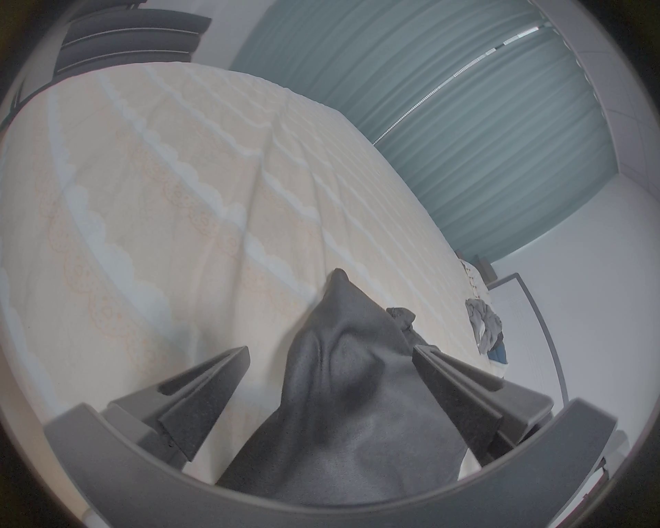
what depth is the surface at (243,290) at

10.0 cm

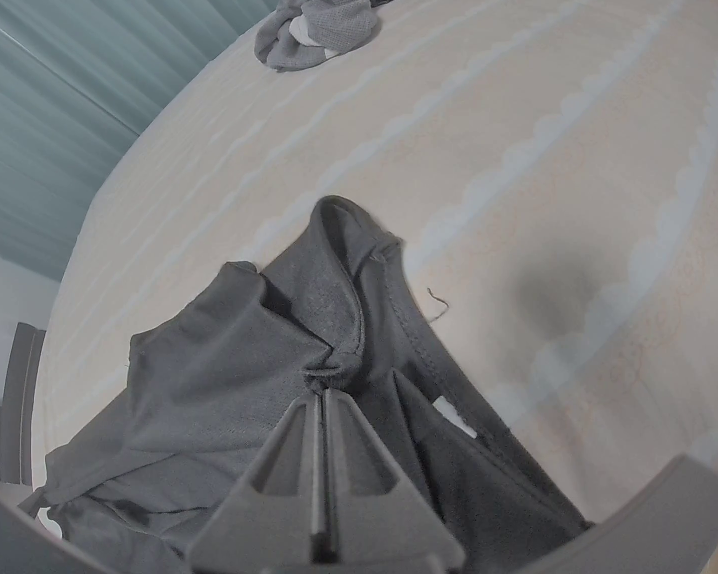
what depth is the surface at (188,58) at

82.1 cm

